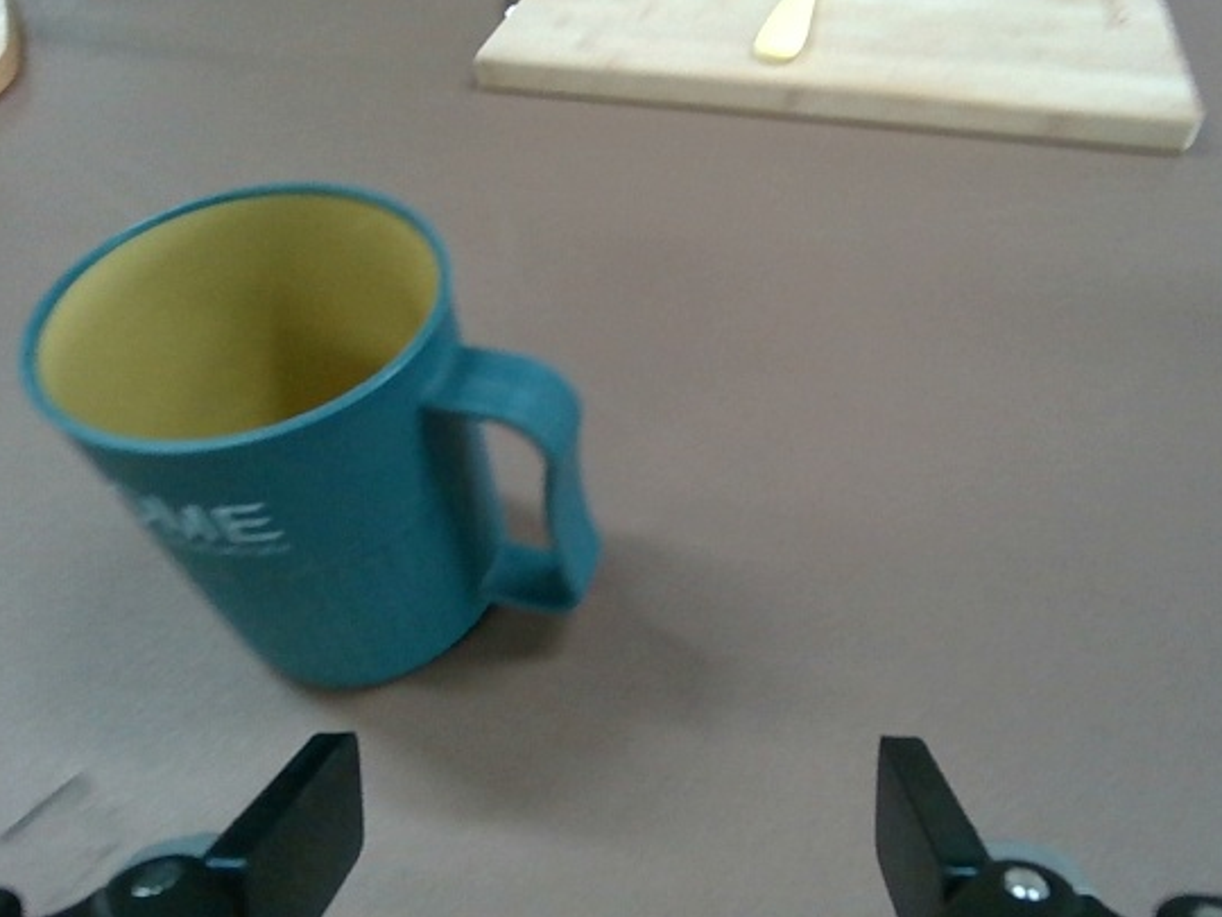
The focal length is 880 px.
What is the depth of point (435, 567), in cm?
20.2
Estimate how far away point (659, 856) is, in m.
0.195
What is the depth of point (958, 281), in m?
0.327
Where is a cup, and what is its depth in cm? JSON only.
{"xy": [256, 365], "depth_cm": 22.9}
